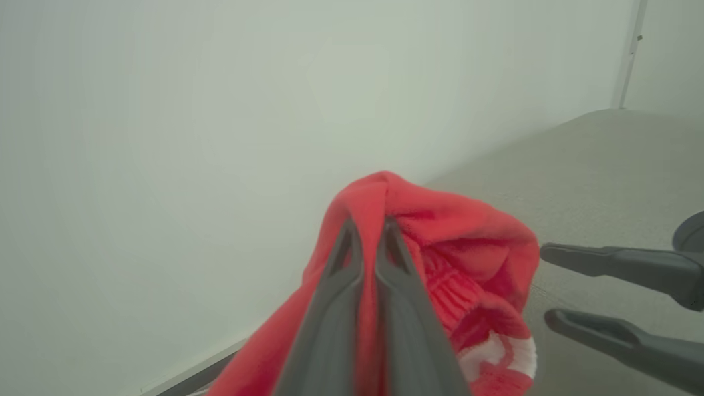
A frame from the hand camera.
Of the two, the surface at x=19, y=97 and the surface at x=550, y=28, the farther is the surface at x=550, y=28.
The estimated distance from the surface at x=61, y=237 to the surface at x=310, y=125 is 45.1 centimetres.
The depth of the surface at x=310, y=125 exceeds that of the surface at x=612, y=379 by 33.0 centimetres.
